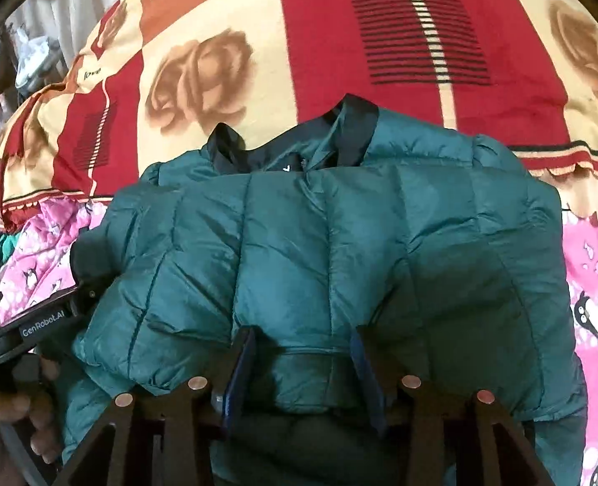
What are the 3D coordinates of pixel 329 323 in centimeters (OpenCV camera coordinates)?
(1.4, 3.7, 11.3)

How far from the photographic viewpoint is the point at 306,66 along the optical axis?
0.21m

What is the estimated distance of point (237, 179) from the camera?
0.16m

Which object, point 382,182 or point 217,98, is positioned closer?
point 382,182

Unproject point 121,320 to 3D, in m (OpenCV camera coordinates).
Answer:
(-0.104, 0.042, 0.119)

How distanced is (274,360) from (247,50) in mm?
295

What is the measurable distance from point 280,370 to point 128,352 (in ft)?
0.28

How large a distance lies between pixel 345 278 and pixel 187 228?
3.78 inches

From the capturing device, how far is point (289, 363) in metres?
0.11

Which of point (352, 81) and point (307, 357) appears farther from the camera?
point (352, 81)

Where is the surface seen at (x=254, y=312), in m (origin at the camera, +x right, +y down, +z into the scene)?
(-0.021, 0.033, 0.118)

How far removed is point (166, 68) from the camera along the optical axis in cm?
27.5

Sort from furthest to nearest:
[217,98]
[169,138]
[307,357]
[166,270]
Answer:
1. [169,138]
2. [217,98]
3. [166,270]
4. [307,357]

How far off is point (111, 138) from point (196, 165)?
0.27 m

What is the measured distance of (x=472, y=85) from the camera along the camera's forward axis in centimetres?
15.7

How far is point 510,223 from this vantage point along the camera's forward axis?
0.12 metres

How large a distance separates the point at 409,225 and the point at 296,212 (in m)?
0.06

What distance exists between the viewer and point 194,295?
0.400 feet

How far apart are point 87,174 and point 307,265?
1.635 feet

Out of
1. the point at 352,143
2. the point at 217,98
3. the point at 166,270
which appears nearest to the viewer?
the point at 166,270

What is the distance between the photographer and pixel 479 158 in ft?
0.49

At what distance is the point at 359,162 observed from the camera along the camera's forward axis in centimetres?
19.5

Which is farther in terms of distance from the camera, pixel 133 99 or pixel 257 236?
pixel 133 99
